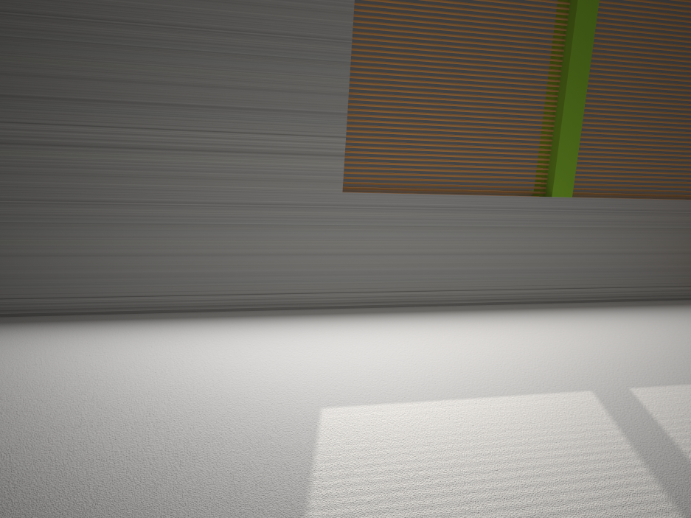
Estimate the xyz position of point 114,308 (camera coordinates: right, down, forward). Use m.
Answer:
(-1.19, 0.25, 3.40)

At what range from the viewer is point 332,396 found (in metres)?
2.71

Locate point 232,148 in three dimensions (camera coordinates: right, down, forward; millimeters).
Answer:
(-575, -564, 3305)

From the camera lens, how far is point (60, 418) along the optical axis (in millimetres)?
2425

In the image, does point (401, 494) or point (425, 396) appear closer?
point (401, 494)

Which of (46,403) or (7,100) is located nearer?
(46,403)

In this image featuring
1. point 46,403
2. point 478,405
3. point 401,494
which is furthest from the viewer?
point 478,405

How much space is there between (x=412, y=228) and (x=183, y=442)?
182cm

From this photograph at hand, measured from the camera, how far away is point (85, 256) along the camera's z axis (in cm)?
329

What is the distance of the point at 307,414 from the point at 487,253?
5.61 ft

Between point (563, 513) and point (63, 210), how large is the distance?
257 centimetres

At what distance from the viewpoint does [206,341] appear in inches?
124

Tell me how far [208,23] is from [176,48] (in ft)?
0.64

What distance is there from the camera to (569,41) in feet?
11.8

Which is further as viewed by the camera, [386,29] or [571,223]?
[571,223]

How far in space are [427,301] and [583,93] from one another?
1.50 metres

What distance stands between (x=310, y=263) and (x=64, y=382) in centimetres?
138

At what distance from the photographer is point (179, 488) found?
2076 mm

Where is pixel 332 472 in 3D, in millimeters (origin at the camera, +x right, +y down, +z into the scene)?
(-43, 702, 2201)

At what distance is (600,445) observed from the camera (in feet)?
8.08

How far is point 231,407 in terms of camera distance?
2566 millimetres

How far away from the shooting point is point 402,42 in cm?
342

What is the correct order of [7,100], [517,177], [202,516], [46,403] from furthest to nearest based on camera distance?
[517,177]
[7,100]
[46,403]
[202,516]
